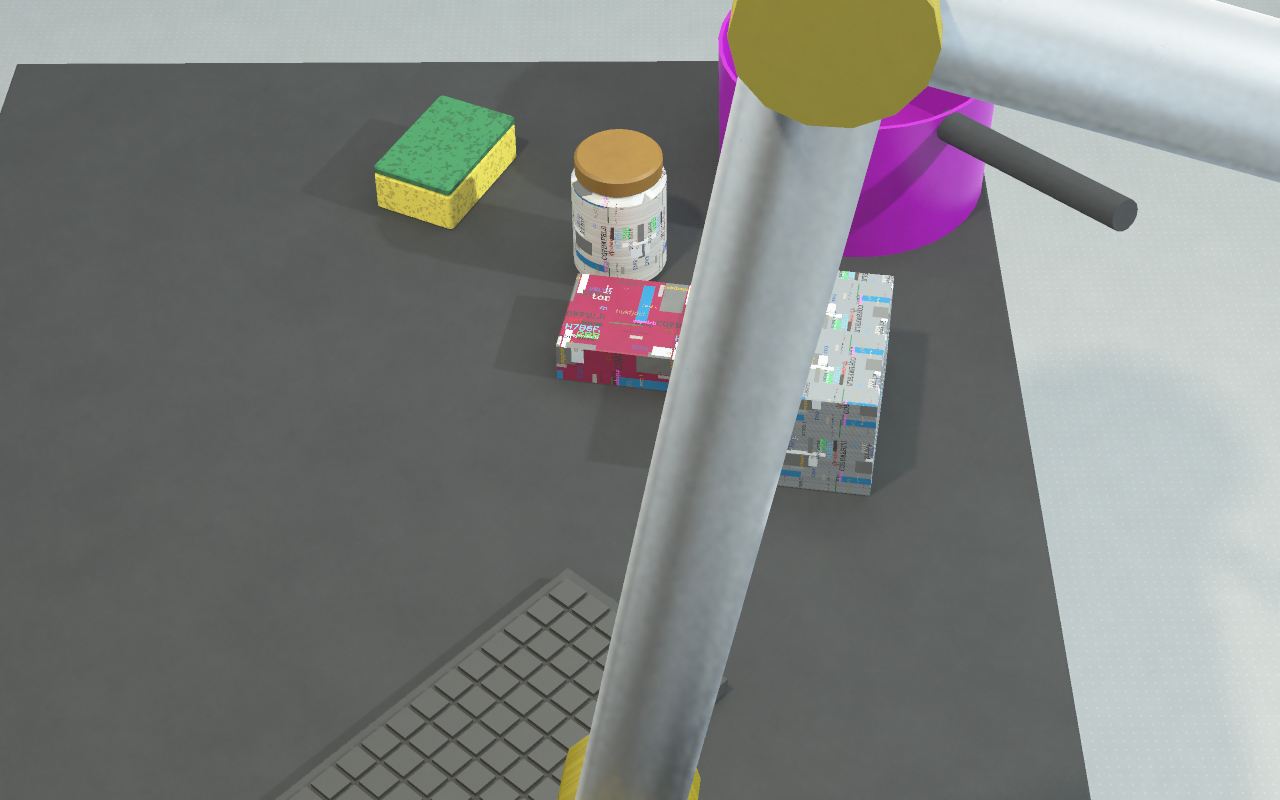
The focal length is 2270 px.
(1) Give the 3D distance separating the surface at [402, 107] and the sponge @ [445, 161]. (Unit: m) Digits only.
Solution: 0.13
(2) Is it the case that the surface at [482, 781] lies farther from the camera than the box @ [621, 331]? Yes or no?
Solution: no
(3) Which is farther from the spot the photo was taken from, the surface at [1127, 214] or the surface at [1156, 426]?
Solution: surface at [1156, 426]
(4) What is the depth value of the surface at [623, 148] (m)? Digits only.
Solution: 1.55
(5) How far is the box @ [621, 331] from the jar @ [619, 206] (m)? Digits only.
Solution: 0.09
